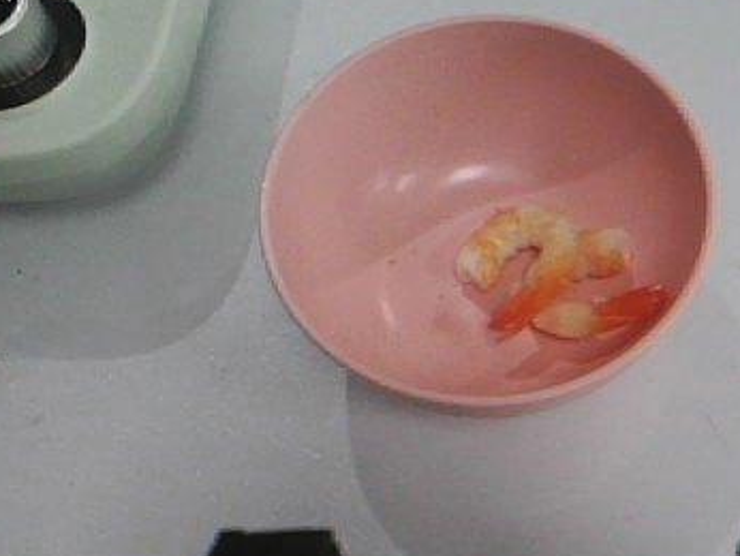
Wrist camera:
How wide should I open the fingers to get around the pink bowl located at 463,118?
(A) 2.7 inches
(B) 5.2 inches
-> (B) 5.2 inches
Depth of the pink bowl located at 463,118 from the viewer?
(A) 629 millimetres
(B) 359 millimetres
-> (B) 359 millimetres
